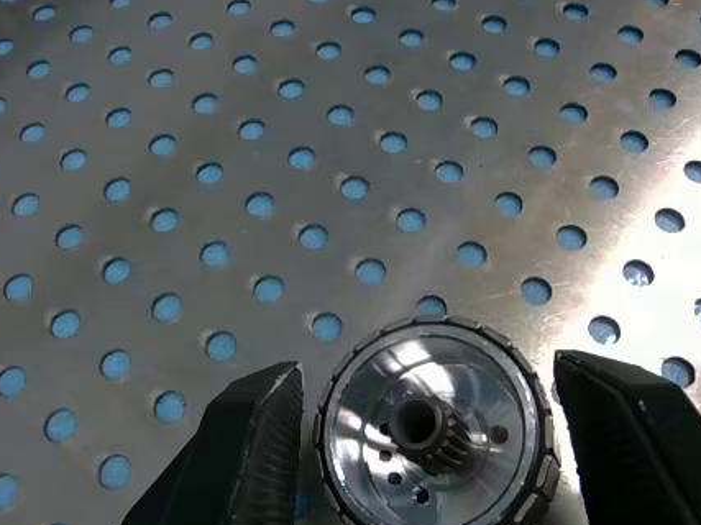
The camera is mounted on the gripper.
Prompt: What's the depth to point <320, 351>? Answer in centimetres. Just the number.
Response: 13.5

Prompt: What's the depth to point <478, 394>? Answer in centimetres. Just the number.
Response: 10.1

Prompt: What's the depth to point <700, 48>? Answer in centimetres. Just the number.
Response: 16.8

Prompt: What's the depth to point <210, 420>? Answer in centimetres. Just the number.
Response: 8.5

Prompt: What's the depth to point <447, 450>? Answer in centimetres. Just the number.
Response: 9.6

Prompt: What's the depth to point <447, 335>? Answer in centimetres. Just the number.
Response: 10.7

